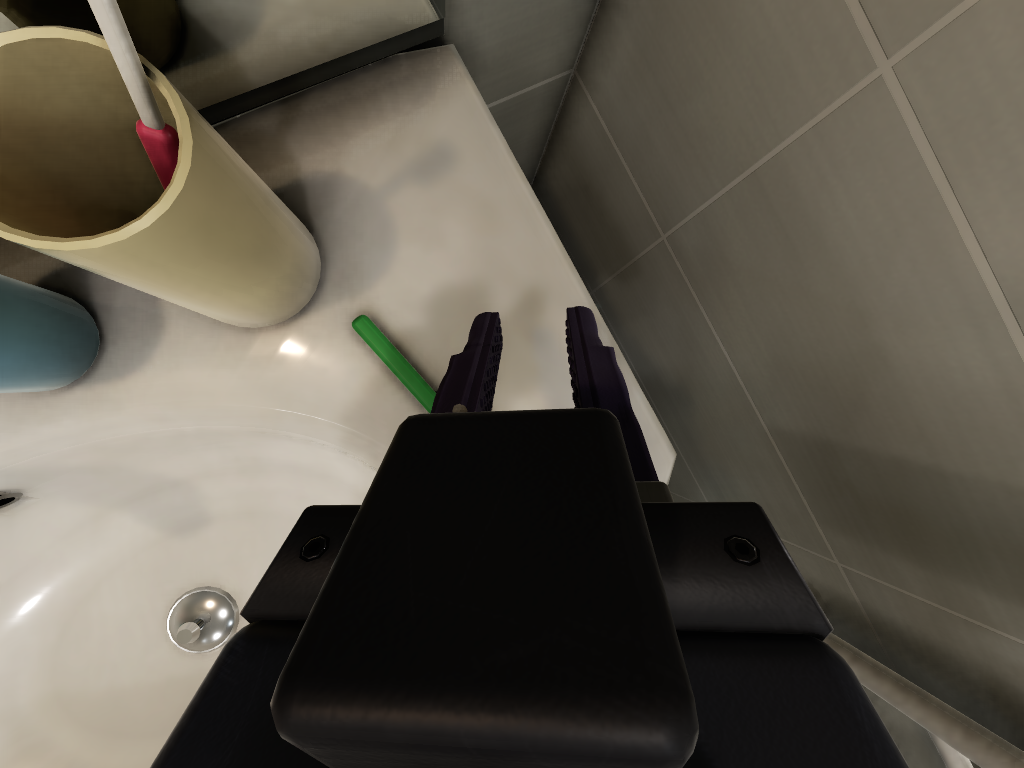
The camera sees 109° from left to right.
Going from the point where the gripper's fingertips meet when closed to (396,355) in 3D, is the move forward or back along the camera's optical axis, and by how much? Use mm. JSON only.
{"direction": "forward", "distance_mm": 68}

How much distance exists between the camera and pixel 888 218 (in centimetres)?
21.7

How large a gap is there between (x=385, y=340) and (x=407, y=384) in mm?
31

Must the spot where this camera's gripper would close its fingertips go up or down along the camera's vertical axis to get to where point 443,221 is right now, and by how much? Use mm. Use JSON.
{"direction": "up", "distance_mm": 85}

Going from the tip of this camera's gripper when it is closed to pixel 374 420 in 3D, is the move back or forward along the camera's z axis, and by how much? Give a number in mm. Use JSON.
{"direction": "forward", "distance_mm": 72}

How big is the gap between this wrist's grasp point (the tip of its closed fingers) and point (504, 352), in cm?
8.9

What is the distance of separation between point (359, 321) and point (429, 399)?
0.066 meters

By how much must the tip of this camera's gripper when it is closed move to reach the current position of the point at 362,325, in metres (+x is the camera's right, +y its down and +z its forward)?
(-0.104, -0.011, 0.065)

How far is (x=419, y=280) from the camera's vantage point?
9.71 inches

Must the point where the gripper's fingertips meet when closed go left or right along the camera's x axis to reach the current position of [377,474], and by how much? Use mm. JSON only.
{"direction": "left", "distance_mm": 26}

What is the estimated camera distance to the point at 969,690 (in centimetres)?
33.4

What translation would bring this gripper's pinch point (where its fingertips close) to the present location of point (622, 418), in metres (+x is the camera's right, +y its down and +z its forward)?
(0.019, 0.035, -0.071)

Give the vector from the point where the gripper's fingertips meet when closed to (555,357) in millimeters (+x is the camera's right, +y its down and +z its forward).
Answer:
(21, 7, 93)

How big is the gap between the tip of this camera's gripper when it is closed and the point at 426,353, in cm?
10.4

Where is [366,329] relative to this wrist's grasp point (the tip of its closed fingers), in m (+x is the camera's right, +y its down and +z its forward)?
(-0.102, -0.008, 0.065)

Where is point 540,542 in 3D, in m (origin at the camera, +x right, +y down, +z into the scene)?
(0.003, 0.015, 0.034)

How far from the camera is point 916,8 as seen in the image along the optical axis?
0.170 m

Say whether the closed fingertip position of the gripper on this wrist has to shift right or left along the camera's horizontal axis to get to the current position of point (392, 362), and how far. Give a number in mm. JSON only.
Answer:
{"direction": "left", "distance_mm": 86}

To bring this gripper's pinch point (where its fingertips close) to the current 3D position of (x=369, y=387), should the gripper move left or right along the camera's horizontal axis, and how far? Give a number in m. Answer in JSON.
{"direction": "left", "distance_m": 0.103}
